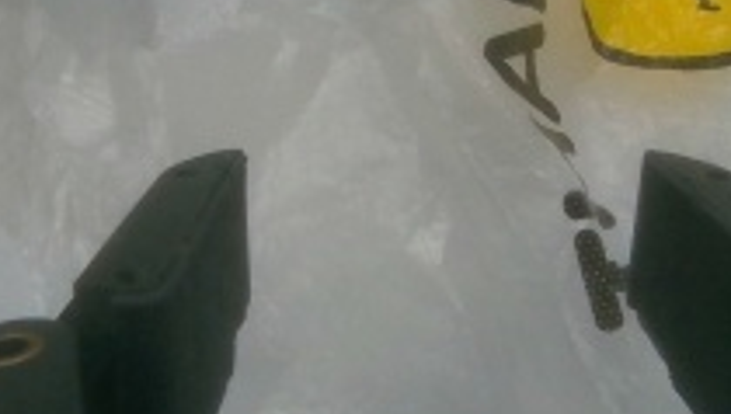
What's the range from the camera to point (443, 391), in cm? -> 17.1 centimetres.
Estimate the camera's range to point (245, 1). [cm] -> Close to 24.6 centimetres.
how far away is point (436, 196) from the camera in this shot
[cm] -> It's roughly 19.9 centimetres from the lens.
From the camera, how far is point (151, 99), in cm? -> About 22.6 centimetres.
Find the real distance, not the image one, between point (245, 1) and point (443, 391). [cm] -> Straight line: 14.4 centimetres.
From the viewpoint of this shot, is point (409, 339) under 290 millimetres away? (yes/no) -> yes
